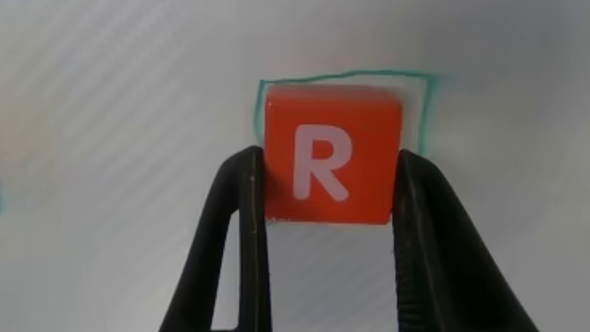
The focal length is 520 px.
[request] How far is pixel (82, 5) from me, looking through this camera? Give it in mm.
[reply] 117
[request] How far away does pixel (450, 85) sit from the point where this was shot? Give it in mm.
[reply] 127
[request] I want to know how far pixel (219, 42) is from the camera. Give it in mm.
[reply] 121
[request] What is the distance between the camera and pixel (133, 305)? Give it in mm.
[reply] 149
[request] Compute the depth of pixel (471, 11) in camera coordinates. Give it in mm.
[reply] 121
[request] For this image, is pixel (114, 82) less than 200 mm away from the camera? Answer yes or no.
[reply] Yes
